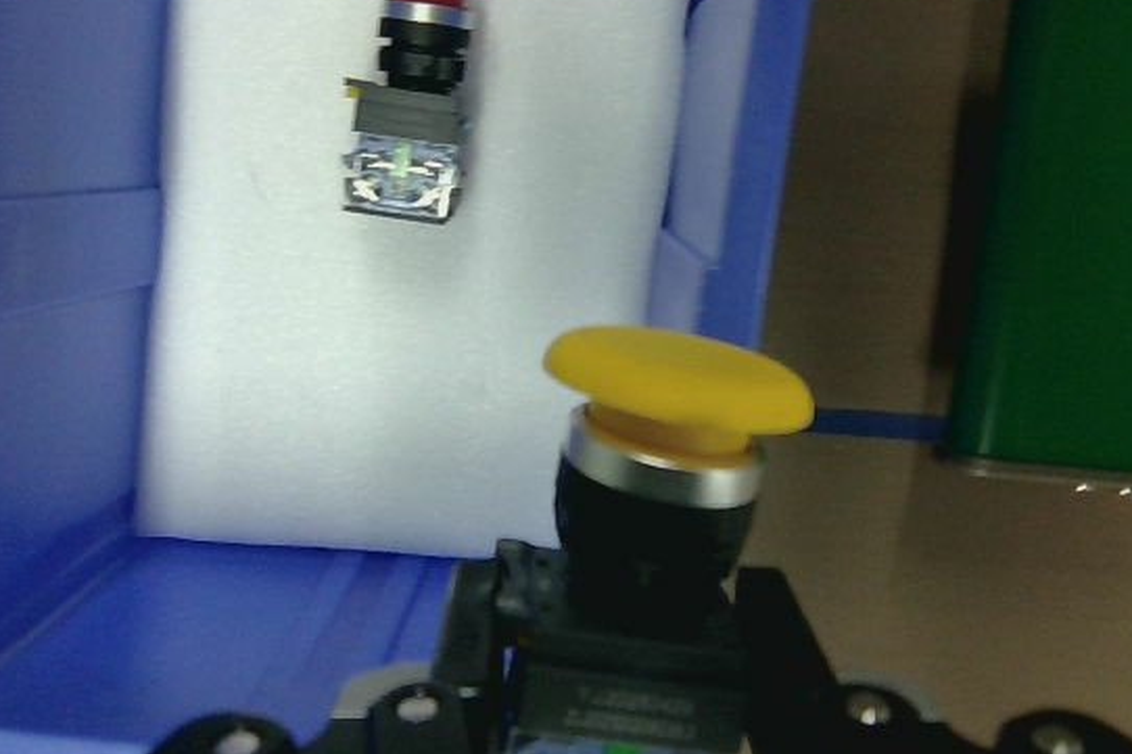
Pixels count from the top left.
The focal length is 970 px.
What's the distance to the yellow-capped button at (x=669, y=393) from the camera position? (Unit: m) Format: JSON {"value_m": 0.14}
